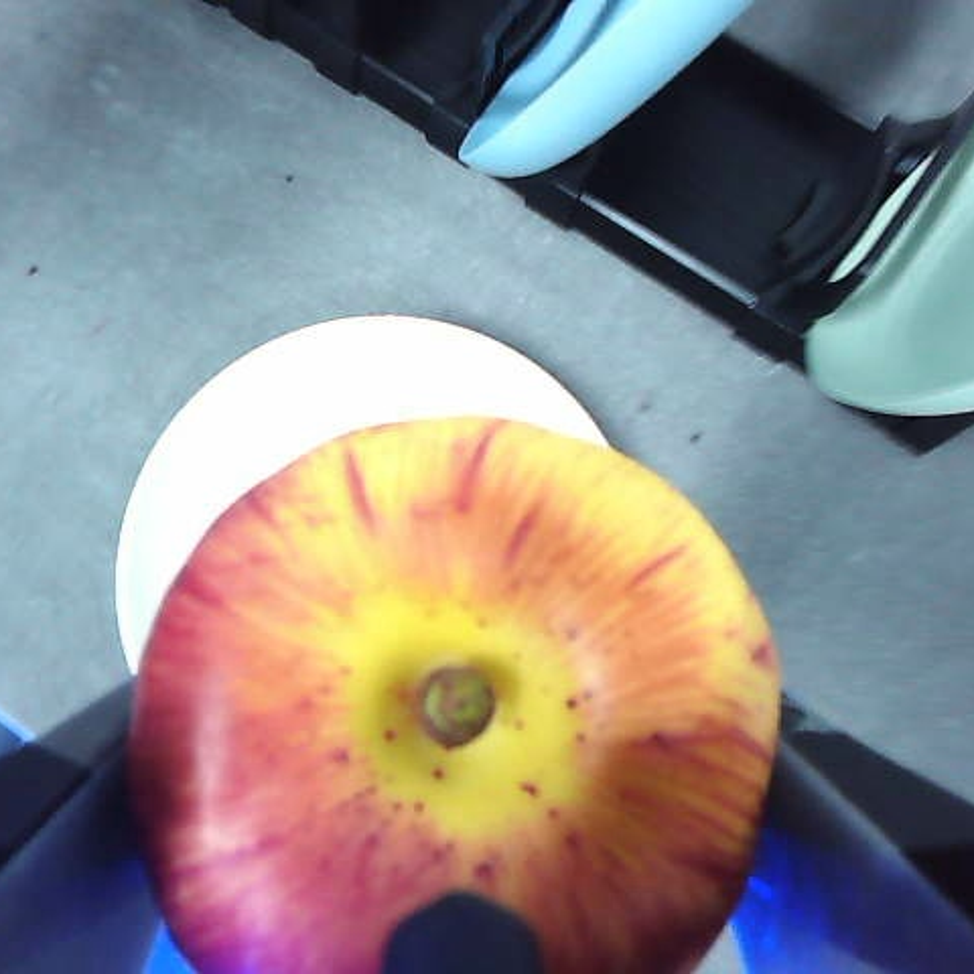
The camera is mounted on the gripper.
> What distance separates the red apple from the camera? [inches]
3.4 inches
